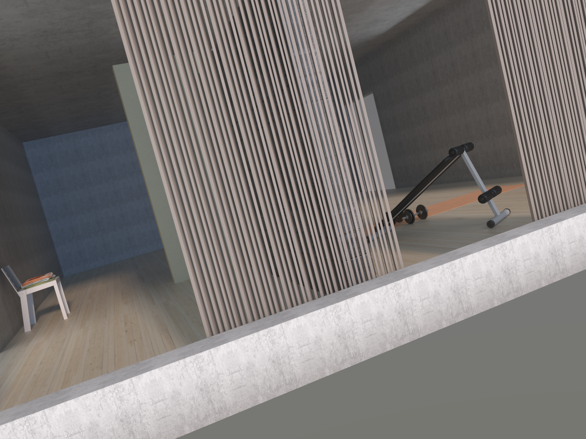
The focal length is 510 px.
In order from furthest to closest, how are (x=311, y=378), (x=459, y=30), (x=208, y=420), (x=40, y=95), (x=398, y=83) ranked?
(x=398, y=83) > (x=459, y=30) > (x=40, y=95) > (x=311, y=378) > (x=208, y=420)

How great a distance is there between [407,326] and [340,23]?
19.2 ft

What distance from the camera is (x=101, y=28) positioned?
16.7ft

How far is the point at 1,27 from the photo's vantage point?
175 inches

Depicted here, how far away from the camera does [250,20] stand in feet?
8.00

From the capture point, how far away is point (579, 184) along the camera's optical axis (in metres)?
3.14

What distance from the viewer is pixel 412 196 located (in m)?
4.89

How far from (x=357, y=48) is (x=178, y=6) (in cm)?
752

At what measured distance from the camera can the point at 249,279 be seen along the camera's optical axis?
98.1 inches

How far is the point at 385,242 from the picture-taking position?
269 cm

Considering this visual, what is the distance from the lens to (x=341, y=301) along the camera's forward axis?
93.6 inches

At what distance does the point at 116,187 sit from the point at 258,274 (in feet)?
29.0

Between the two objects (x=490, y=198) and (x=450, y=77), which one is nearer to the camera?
(x=490, y=198)

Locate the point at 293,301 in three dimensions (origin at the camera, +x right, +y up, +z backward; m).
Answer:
(0.00, -0.41, -2.52)

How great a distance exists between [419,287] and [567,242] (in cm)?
99

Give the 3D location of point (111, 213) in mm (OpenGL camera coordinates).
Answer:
(-3755, 125, -10521)

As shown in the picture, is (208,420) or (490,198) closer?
(208,420)

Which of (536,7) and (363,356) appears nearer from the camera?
(363,356)

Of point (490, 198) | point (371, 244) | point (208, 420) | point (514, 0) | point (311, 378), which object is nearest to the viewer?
point (208, 420)

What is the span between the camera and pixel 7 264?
5735 mm

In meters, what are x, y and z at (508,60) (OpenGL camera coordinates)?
(1.26, 0.93, -2.98)

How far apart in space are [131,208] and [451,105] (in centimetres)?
664

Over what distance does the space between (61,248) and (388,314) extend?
9287mm
